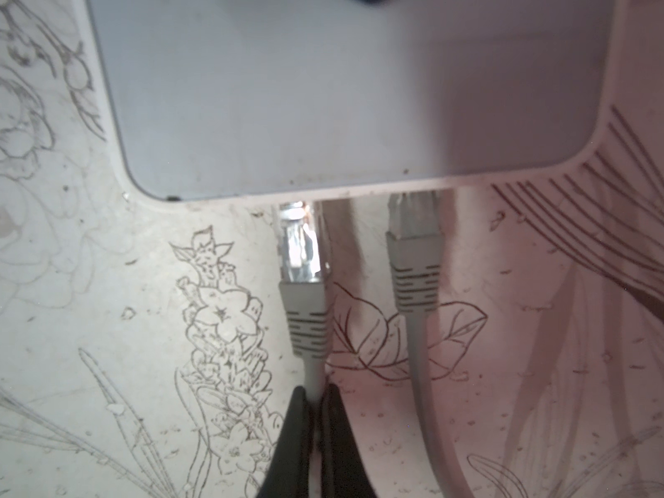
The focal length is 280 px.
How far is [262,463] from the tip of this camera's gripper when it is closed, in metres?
0.037

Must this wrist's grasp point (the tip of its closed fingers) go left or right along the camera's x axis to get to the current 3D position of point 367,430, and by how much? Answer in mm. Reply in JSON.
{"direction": "right", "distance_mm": 21}

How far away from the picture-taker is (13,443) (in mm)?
98

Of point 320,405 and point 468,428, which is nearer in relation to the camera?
point 320,405

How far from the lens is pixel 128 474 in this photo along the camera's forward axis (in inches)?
4.15

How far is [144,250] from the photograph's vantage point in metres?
0.083

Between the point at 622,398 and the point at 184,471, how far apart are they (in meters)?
0.166

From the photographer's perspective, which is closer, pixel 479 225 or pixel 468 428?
pixel 479 225

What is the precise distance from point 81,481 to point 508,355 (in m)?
0.167

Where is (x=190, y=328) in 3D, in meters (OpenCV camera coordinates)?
(-0.047, 0.025, 0.091)

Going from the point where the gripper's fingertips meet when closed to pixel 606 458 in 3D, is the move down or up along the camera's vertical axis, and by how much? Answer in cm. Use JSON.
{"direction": "down", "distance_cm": 2.8}

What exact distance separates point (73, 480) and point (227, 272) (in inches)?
4.14

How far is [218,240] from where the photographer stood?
8.4 cm

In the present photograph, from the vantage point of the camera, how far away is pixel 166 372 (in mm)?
95

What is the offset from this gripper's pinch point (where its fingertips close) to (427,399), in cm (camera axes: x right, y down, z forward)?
(4.1, 0.2, 0.9)

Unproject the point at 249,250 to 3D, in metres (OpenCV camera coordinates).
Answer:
(-0.026, 0.000, 0.085)

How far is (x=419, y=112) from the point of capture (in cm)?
6.4

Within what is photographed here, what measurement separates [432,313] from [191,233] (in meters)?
0.077

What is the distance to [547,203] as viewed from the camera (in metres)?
0.089

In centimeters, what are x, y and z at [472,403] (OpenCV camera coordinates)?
(5.1, 5.3, 10.7)

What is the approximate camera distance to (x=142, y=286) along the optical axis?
8.6cm

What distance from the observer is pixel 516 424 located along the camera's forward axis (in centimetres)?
11.1

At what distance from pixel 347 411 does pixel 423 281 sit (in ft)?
0.180

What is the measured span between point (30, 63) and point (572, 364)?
0.187 meters
